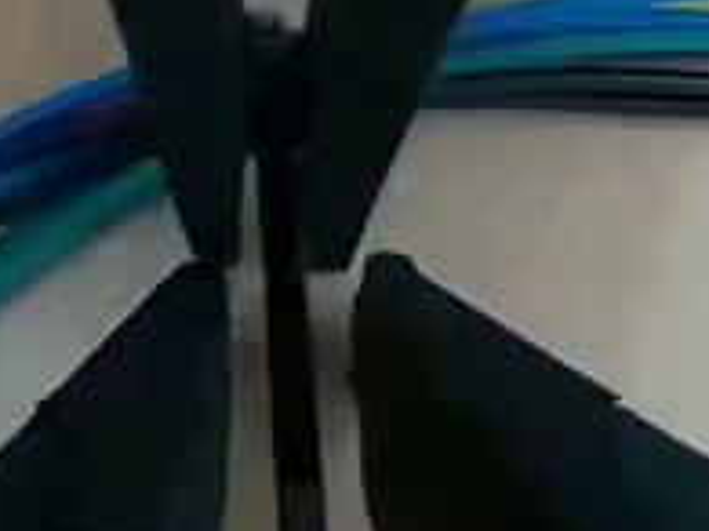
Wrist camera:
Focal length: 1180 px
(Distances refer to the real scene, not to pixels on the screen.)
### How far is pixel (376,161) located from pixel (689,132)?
Around 3.8 cm

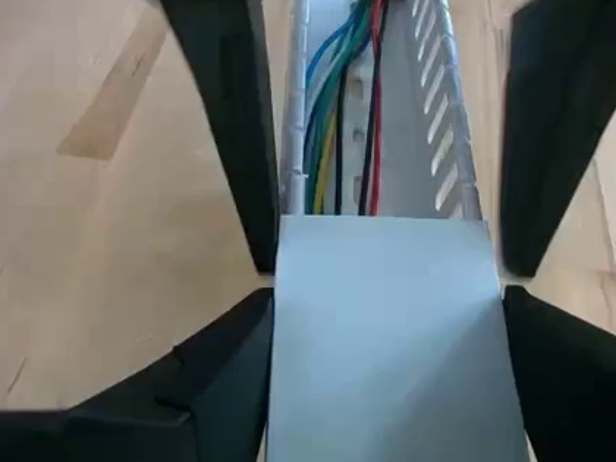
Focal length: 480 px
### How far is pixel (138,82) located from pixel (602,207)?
Around 17.7 cm

